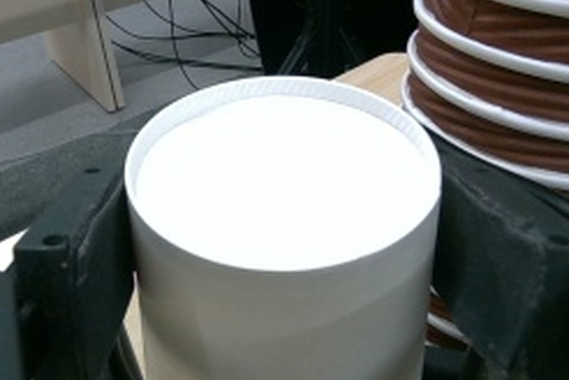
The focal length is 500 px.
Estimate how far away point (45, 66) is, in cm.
193.0
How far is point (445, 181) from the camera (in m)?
0.09
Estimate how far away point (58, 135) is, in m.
1.56
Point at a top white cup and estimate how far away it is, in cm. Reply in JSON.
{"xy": [283, 179], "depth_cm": 8.6}
